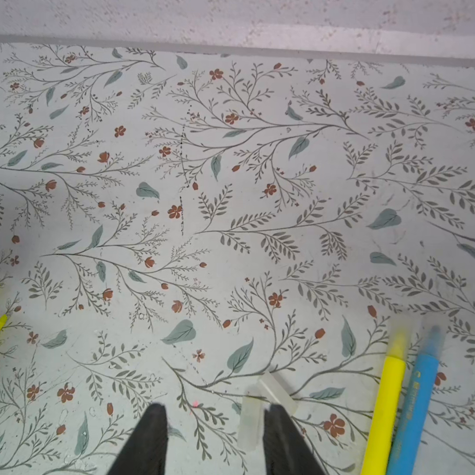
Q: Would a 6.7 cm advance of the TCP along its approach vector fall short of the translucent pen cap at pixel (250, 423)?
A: Yes
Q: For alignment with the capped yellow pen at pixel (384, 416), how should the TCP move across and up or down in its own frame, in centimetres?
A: The in-plane displacement from the gripper axis to the capped yellow pen at pixel (384, 416) amounts to 13.1 cm right and 12.2 cm down.
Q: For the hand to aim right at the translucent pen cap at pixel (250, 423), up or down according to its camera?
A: I'd say down.
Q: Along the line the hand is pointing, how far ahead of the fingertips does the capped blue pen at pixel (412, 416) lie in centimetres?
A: Looks like 9.1 cm.
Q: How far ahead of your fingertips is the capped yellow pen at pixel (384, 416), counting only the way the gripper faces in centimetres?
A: Estimated 9.3 cm.
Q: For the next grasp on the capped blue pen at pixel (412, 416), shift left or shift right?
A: It's right for the capped blue pen at pixel (412, 416).
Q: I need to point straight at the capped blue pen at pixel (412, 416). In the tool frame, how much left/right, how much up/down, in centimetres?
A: To line the gripper up with the capped blue pen at pixel (412, 416) in its own frame, it should move 15.1 cm right and 12.0 cm down.
